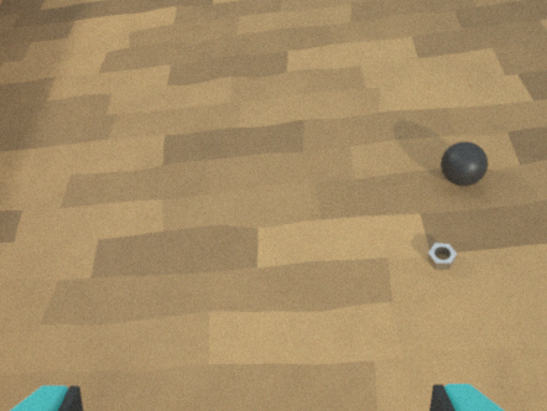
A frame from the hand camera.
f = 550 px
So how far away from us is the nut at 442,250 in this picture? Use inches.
17.9in

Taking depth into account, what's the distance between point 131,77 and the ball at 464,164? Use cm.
41.5cm

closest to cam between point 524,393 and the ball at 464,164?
point 524,393

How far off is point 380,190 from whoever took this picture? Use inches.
20.1in

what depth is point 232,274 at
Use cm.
47.0cm

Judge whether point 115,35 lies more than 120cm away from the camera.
nope

